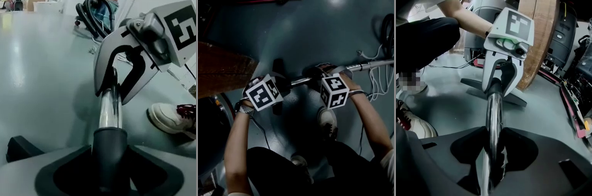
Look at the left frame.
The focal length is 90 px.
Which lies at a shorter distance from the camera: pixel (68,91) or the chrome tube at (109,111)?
The chrome tube at (109,111)
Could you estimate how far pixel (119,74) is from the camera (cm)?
39.5 centimeters
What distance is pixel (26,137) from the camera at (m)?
0.141 meters
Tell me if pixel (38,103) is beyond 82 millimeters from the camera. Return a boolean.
True
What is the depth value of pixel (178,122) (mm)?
221 millimeters
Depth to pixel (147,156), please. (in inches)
2.8 inches
